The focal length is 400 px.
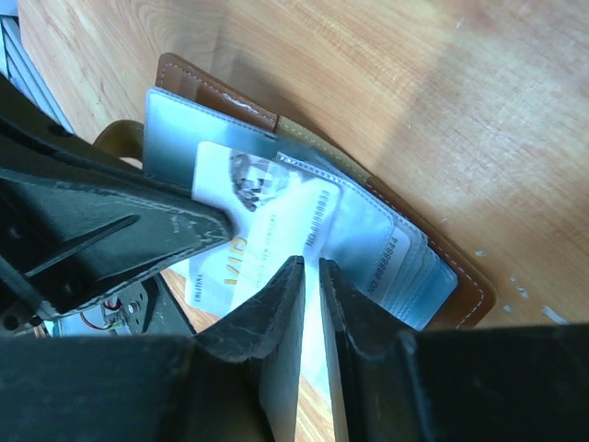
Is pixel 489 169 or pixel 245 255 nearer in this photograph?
pixel 489 169

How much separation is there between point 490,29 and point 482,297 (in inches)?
2.96

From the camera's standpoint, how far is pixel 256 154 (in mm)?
150

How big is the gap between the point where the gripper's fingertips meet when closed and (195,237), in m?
0.044

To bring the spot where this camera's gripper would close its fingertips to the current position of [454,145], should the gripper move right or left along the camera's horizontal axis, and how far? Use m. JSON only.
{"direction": "right", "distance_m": 0.043}

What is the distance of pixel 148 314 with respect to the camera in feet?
1.108

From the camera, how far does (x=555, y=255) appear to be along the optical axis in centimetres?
10.0

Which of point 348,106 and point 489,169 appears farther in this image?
point 348,106

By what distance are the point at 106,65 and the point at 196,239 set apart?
0.673ft

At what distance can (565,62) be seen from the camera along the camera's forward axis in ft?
0.287

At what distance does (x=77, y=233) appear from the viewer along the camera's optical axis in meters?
0.160

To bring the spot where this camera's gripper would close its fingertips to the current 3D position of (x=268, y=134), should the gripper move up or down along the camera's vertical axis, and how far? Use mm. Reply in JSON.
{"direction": "up", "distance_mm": 49}

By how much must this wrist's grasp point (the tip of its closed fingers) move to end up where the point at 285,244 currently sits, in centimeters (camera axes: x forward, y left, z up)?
(0.4, 0.7, 0.8)

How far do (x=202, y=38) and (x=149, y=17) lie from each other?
0.187 feet

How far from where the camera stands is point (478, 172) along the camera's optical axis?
0.110 m

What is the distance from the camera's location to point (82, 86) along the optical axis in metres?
0.341

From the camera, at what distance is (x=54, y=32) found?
1.181 feet

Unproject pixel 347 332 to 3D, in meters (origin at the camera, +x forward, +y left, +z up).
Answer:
(0.077, -0.010, -0.022)

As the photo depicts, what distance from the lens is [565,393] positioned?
2.9 cm

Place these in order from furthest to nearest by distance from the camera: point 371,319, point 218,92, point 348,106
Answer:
point 218,92 → point 348,106 → point 371,319

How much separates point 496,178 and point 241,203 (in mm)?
89

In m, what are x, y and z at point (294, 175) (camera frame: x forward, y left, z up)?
(0.142, 0.000, 0.016)

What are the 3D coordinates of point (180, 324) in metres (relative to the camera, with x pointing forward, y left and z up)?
(0.306, 0.086, -0.079)

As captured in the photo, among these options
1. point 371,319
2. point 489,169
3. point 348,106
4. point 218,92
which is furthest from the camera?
point 218,92

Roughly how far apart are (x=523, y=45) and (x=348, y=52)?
0.057 meters

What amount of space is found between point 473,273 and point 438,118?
48 mm

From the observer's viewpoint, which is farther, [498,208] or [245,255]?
[245,255]
